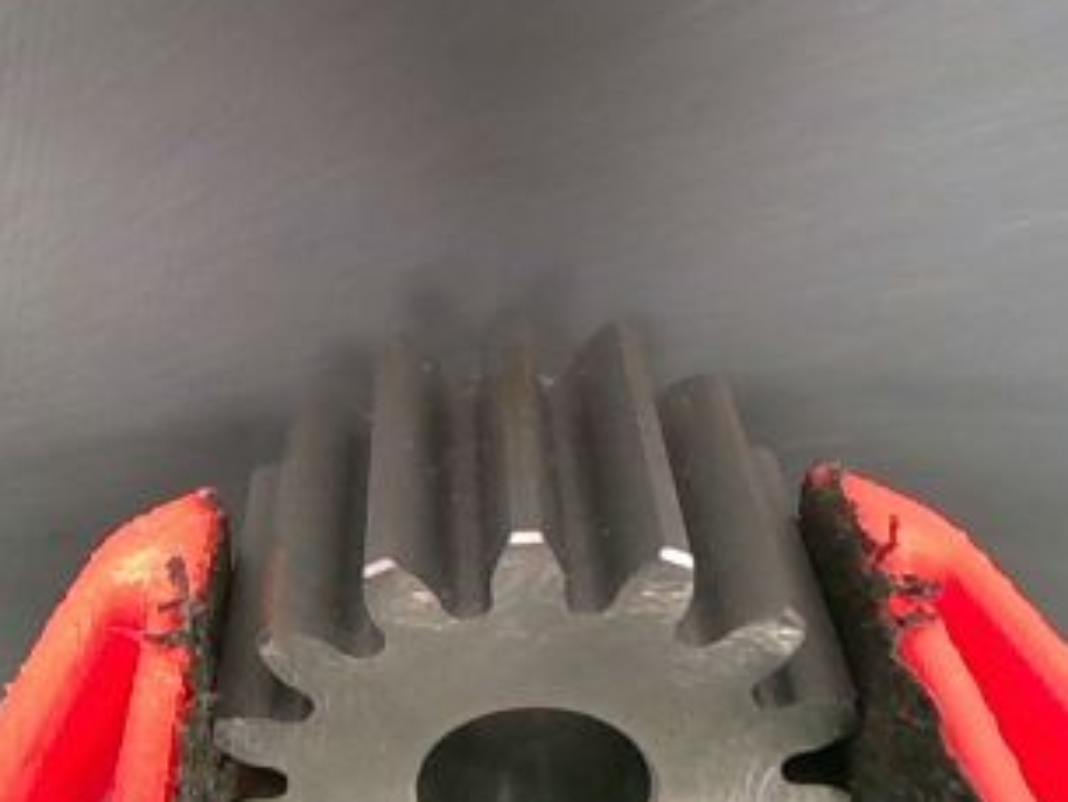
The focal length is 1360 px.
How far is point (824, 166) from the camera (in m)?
0.107
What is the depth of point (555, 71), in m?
0.104
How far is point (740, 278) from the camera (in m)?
0.112
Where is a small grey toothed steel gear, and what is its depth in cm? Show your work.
Location: (530, 649)
Edges: (222, 685), (834, 643)
Size in the image = sqrt((834 - 222)**2 + (685 - 643)**2) = 613 px
Actual size ~ 3.7 cm
Distance = focal length * actual size / size in the image = 1360 * 3.7 / 613 = 8.2 cm
